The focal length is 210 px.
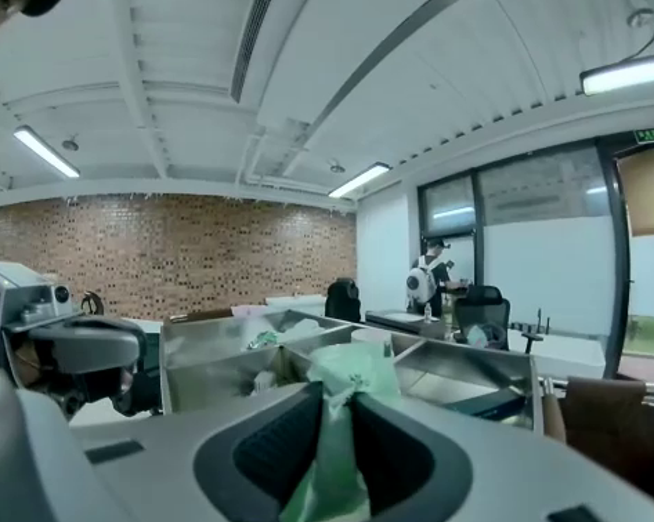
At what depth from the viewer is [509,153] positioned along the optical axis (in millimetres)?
1821

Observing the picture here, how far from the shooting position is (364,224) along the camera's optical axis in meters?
3.66

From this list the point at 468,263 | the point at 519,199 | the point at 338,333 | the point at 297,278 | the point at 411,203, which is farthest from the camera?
the point at 297,278

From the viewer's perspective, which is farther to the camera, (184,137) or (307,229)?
(307,229)

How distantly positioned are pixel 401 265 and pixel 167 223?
11.570 ft

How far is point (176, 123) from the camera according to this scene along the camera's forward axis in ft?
6.03

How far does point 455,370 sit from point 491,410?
0.444 ft

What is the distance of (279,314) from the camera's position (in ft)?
2.70

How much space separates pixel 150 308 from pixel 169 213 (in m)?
1.46

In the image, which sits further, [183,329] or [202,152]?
[202,152]

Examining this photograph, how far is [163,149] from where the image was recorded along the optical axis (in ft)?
7.30

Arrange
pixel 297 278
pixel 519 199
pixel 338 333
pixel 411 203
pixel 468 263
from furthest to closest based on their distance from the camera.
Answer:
pixel 297 278
pixel 411 203
pixel 468 263
pixel 519 199
pixel 338 333

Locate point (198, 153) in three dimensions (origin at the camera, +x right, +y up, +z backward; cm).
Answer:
(-172.3, 146.1, -247.4)

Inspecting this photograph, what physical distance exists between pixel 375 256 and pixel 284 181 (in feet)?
6.04

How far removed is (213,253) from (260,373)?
10.192 ft

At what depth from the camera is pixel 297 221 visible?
3.51 m

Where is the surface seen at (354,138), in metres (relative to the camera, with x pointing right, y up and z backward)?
(0.322, 1.506, -2.401)

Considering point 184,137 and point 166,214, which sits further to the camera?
point 166,214

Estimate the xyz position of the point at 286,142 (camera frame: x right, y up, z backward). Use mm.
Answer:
(-469, 1371, -2284)

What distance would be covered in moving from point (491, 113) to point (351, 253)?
2.96 metres

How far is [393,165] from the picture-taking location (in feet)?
9.81

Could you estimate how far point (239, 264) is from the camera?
316.2cm

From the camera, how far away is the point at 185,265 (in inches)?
112.32
